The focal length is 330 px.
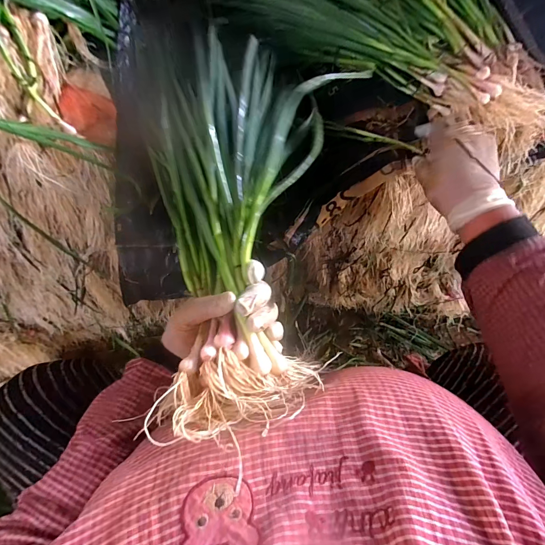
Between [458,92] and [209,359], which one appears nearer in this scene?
[209,359]

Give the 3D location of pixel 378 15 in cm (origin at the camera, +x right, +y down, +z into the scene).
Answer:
(14.8, -35.7, 49.1)

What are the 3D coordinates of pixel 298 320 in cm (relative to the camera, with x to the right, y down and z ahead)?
(6.8, 13.1, 86.1)

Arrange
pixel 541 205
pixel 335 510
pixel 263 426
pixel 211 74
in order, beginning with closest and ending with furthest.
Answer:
pixel 335 510
pixel 263 426
pixel 211 74
pixel 541 205

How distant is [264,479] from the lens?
0.21 m

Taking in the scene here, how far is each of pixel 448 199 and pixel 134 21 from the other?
0.55 m

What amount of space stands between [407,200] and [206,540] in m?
0.46

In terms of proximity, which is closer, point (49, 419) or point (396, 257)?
point (49, 419)

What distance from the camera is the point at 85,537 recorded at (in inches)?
7.53

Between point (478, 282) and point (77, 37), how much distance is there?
621 mm

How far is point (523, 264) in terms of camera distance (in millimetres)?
327

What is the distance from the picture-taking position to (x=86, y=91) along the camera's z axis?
1.584 feet

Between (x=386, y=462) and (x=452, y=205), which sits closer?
(x=386, y=462)

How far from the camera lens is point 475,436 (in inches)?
9.42

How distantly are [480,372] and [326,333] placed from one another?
42.9 cm

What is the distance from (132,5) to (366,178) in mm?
460

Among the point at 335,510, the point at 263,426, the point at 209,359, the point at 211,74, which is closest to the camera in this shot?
the point at 335,510

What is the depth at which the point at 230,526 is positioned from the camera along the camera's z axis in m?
0.19

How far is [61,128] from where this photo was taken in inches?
16.39

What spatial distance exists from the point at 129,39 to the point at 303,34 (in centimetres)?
26.9

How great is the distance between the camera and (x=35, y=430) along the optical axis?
0.35m

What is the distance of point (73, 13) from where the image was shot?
431 millimetres

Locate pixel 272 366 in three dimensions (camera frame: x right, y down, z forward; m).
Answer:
(0.000, 0.084, 0.283)
